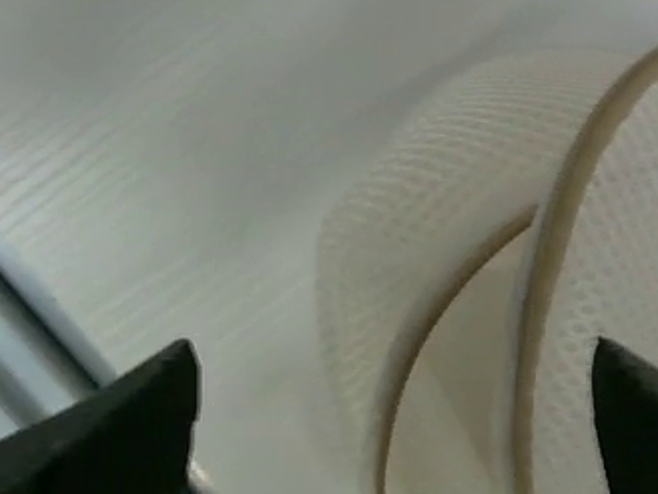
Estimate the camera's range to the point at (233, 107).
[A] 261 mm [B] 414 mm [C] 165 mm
[A] 261 mm
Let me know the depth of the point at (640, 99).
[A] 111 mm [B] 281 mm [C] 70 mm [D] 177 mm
[D] 177 mm
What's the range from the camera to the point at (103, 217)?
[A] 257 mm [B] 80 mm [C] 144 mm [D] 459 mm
[A] 257 mm
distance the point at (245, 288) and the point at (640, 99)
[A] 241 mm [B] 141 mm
[B] 141 mm
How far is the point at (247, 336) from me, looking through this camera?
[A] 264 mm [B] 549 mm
[A] 264 mm
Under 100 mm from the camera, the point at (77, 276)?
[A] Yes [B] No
[B] No
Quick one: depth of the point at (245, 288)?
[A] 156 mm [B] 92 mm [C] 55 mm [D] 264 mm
[D] 264 mm
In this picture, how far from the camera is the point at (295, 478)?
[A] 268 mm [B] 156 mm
[A] 268 mm
